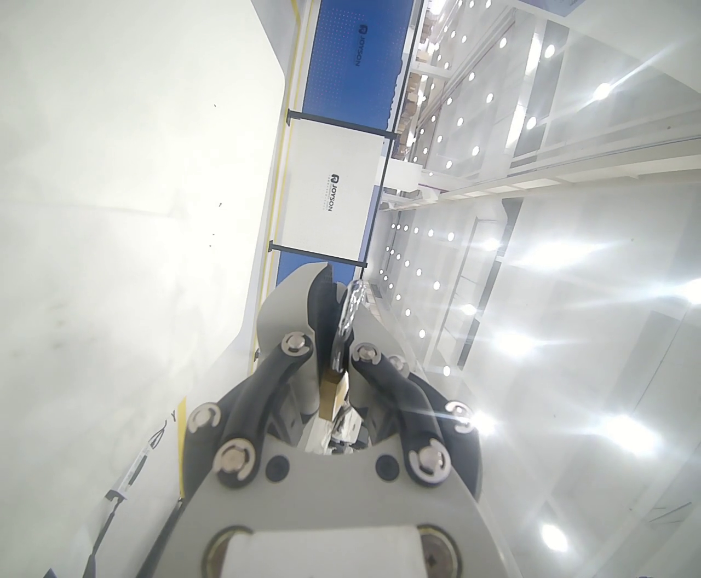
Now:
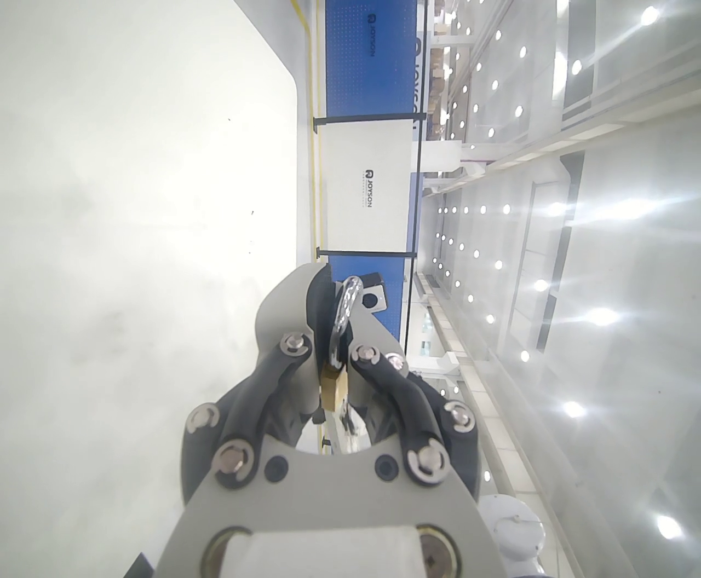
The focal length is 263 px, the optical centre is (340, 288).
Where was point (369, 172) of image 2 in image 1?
[335, 176]
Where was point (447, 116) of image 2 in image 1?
[413, 139]
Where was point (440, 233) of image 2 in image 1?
[390, 248]
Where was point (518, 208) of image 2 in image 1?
[460, 238]
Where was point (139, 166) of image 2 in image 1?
[117, 144]
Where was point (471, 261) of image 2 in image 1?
[413, 278]
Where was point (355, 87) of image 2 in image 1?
[335, 90]
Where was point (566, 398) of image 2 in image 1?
[477, 412]
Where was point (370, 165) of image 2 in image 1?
[337, 170]
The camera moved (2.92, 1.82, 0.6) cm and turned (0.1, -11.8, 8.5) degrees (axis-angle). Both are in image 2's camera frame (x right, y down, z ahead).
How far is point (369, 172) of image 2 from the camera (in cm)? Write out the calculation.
Same point in image 1: (335, 176)
Lens distortion: small
Corrected for the turn = (335, 176) rotated by (-0.1, 11.8, -8.5) degrees = (373, 173)
Disparity in x = 373 - 369 = 4 px, too small to triangulate
Estimated depth ≈ 277.4 cm
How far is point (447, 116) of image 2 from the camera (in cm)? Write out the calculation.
Same point in image 1: (413, 139)
Lens distortion: small
Corrected for the turn = (413, 139) rotated by (-0.1, 11.8, -8.5) degrees = (450, 115)
Disparity in x = 450 - 447 = 3 px, too small to triangulate
Estimated depth ≈ 675.8 cm
